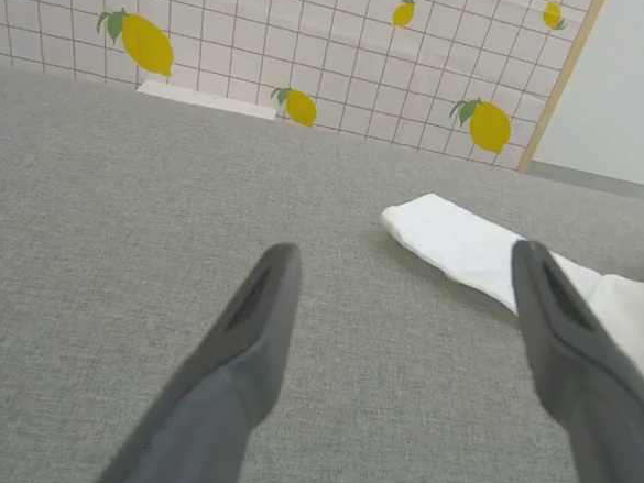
Query: Need the farther of the surface at 378,355 and the surface at 260,302 from the camera.
Result: the surface at 378,355
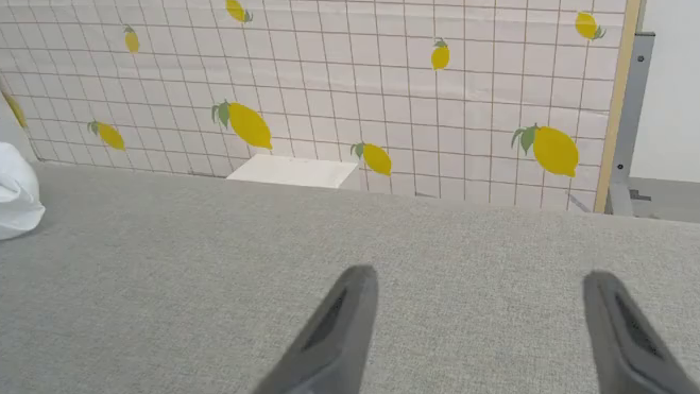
Query: Need the farther of the surface at 135,124 and the surface at 625,129 from the camera.
Result: the surface at 135,124
